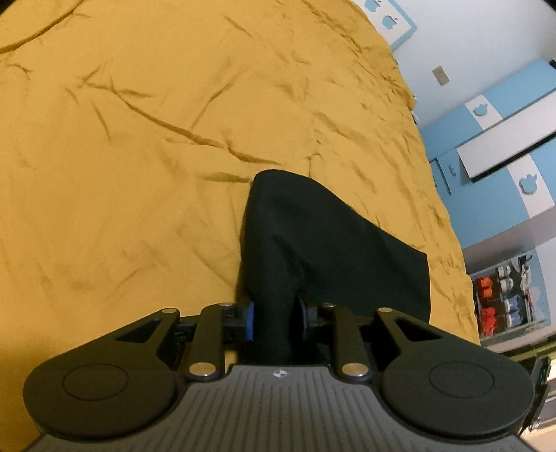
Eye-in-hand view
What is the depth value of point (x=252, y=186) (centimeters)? about 18.0 centimeters
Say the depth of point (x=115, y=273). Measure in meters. about 0.097 meters
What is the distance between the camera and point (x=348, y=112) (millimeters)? about 398 millimeters
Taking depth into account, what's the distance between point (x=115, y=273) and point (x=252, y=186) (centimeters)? about 11.1 centimeters
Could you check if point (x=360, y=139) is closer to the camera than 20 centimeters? no
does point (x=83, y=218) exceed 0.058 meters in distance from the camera yes
